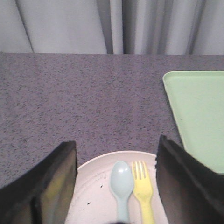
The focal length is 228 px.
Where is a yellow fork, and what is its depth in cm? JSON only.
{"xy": [143, 187], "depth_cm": 30.7}
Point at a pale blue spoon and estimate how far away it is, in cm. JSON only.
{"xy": [121, 184], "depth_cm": 30.9}
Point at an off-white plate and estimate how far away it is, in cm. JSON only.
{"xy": [101, 187], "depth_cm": 31.6}
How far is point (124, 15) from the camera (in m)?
0.578
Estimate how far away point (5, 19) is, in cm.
54.8
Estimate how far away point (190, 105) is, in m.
0.446
